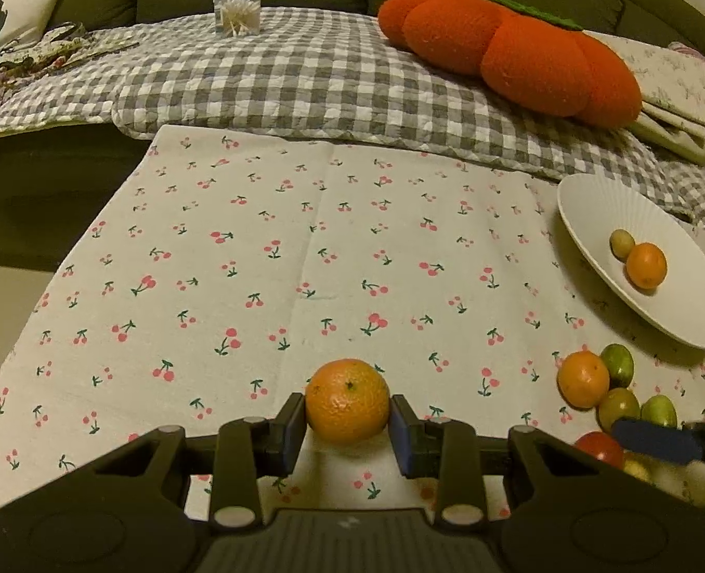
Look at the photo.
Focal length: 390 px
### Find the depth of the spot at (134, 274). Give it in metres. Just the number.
0.236

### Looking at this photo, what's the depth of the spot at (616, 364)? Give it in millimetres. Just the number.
205

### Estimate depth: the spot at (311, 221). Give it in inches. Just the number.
11.3

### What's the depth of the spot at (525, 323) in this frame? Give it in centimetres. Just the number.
23.9

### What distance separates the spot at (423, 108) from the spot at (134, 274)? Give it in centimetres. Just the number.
30.4

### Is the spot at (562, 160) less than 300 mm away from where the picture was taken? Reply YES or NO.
NO

